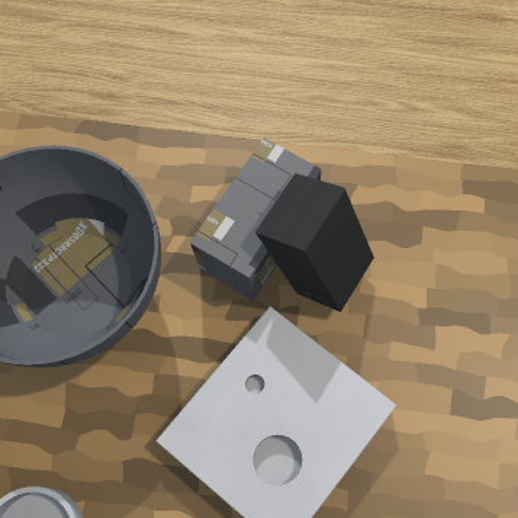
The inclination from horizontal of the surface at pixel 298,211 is 24 degrees.
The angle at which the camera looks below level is 69 degrees.
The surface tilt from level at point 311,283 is 90 degrees.
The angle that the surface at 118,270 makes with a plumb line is 90 degrees.
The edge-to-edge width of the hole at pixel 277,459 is 0.028 metres.
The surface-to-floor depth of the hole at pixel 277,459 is 0.009 metres.
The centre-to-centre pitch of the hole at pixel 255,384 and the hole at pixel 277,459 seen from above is 0.046 metres.
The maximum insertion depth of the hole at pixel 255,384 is 0.007 metres.
